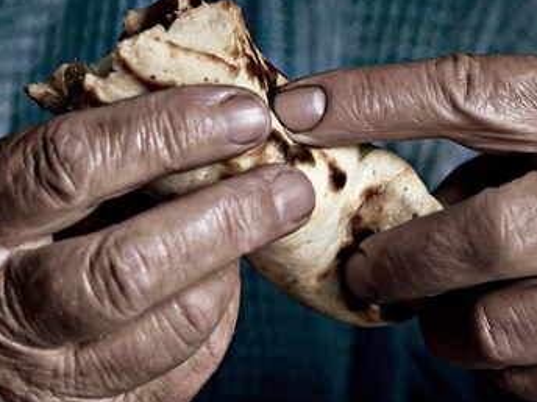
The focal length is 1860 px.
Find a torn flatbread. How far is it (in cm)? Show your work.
Pixel: (330, 170)
Edge pixels: (124, 30), (405, 307)
Span in pixels = sqrt((405 - 124)^2 + (307 - 30)^2) = 395 px
Actual span ≈ 9.3 cm
Depth = focal length * actual span / span in pixels = 1860 * 9.3 / 395 = 43.8 cm
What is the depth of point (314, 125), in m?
0.44
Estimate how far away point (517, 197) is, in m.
0.44
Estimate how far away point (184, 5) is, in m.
0.43
